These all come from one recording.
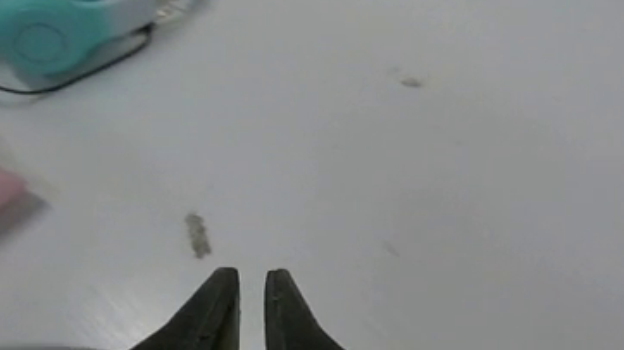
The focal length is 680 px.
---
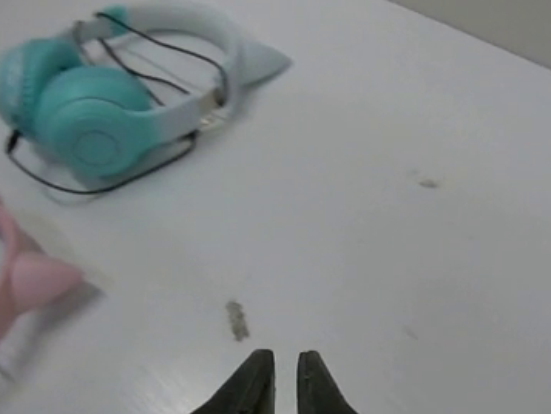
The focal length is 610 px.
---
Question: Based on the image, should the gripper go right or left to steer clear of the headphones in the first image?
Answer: Right.

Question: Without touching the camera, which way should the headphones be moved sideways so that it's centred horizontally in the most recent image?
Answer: Right.

